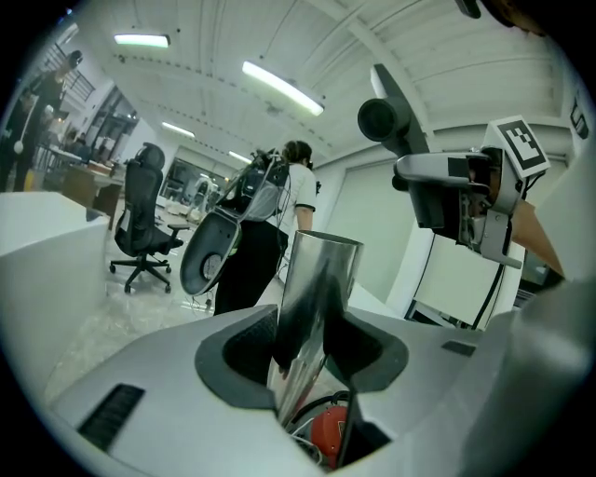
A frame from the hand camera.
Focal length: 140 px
Question: Compute the norm of the vector from the surface at (409, 261) to the surface at (410, 200). No need to be exact.
Answer: 0.9 metres

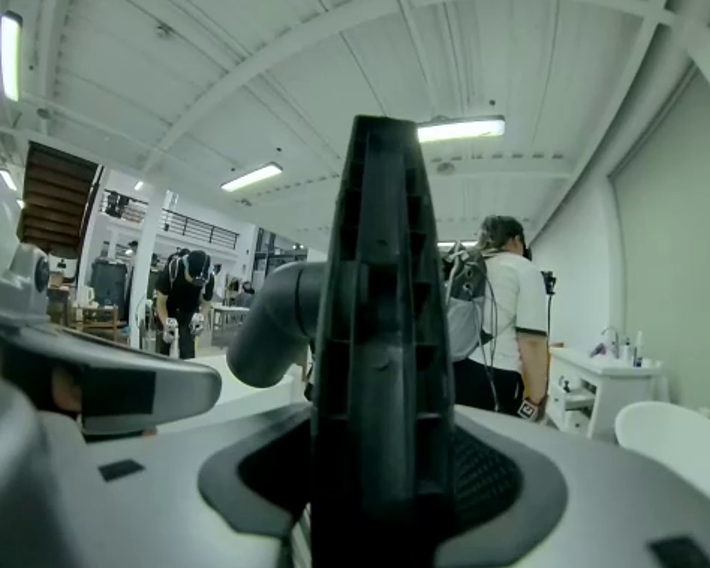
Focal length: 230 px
Question: Compute the norm of the vector from the surface at (568, 324) to the surface at (405, 89). No need to be exact.
Answer: 3.2 metres

